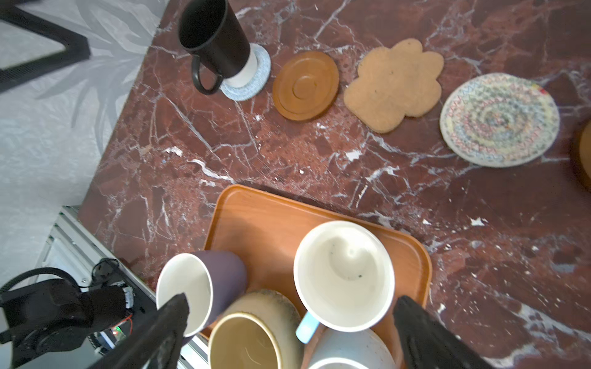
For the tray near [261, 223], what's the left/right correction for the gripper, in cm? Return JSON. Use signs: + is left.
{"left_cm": 3.7}
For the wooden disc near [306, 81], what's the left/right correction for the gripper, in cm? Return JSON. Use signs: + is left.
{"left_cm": -3.5}
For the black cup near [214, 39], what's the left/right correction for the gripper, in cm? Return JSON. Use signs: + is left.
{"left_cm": 9.4}
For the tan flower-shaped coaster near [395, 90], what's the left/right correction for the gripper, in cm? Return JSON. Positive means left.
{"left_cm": -15.1}
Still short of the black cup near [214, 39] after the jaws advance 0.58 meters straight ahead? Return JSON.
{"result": false}
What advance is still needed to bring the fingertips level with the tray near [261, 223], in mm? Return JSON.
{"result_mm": 204}
